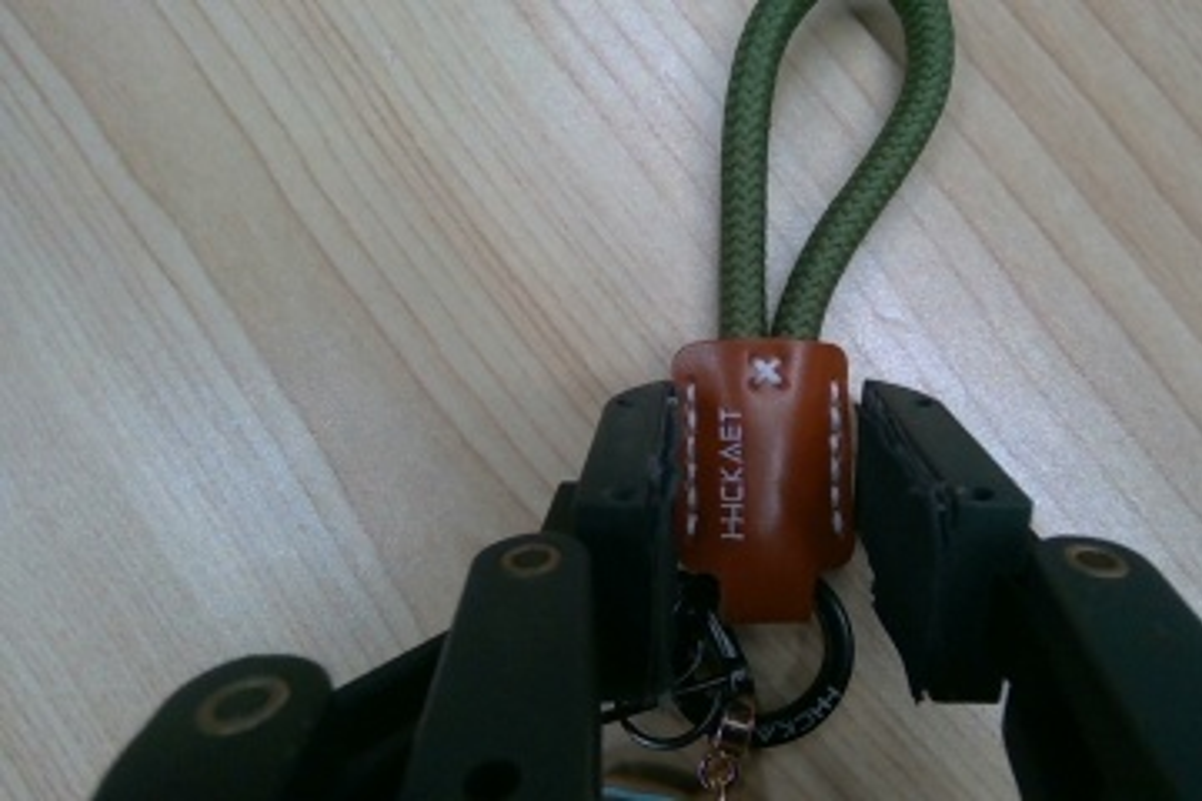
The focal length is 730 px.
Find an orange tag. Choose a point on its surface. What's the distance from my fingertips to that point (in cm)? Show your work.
Where the fingertips would meet: at (763, 455), depth ~ 11.2 cm
Orange tag: at (762, 518), depth ~ 8.5 cm
Ahead = object depth - fingertip depth = 8.5 - 11.2 = -2.7 cm
Right of the fingertips ~ -0.2 cm
Down from the fingertips ~ 0.6 cm
Total distance = sqrt(ahead**2 + right**2 + down**2) = sqrt((-2.7)**2 + (-0.2)**2 + 0.6**2) = 2.8 cm
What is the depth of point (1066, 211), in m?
0.114
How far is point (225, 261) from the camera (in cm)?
11.6
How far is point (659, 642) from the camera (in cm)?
7.7
